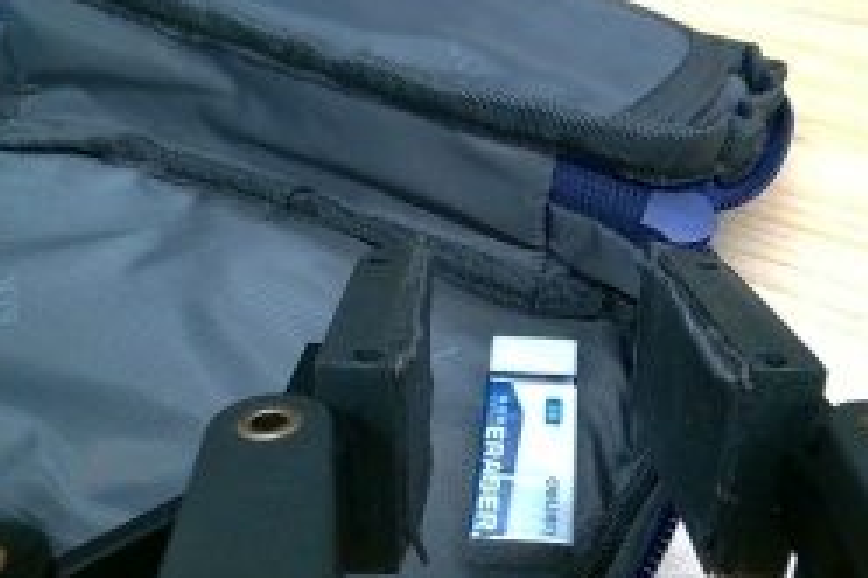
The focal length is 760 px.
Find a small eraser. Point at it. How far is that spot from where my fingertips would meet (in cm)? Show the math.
Where the fingertips would meet: at (534, 324), depth ≈ 11.2 cm
Small eraser: at (530, 425), depth ≈ 14.2 cm
Ahead = object depth − fingertip depth = 14.2 − 11.2 = 3.0 cm
Right of the fingertips ≈ 0.2 cm
Down from the fingertips ≈ 2.1 cm
Total distance = √(ahead² + right² + down²) = √(3.0² + 0.2² + 2.1²) = 3.7 cm
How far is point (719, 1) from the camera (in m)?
0.234
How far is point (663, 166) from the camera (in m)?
0.137
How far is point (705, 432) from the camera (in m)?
0.080
